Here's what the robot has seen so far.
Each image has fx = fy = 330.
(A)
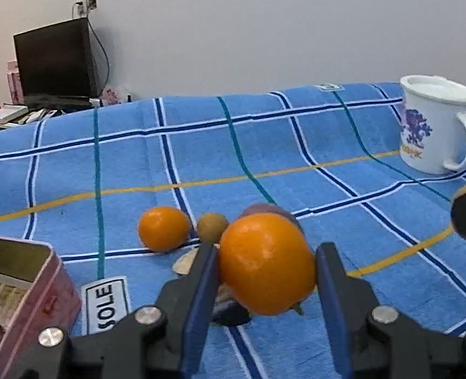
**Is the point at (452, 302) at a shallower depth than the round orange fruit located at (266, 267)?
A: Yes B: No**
B

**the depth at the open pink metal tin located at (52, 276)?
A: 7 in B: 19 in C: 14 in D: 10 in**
A

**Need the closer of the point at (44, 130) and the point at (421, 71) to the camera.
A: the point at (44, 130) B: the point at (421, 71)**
A

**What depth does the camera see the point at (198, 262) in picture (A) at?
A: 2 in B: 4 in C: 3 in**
B

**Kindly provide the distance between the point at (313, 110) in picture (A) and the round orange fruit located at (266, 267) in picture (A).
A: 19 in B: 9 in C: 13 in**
C

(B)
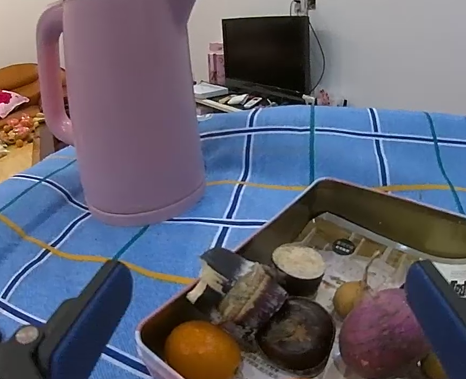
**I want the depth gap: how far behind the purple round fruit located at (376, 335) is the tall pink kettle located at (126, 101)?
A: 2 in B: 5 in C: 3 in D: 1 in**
B

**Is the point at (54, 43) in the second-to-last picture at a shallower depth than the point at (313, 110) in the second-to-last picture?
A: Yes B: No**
B

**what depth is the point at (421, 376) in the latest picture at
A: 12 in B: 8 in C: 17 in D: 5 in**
D

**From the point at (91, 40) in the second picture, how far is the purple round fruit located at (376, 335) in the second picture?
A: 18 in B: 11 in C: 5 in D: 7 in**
B

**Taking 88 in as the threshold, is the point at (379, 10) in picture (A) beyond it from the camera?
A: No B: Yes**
A

